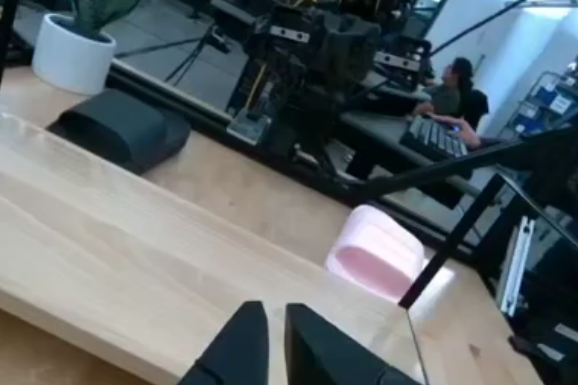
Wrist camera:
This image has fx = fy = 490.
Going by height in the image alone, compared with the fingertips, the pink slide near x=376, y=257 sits higher.
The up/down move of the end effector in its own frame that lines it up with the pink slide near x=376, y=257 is 14 cm down.
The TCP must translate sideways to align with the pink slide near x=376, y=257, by 14 cm to the right.
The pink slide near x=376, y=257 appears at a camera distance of 50 cm.
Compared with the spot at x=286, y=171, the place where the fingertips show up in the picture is lower.
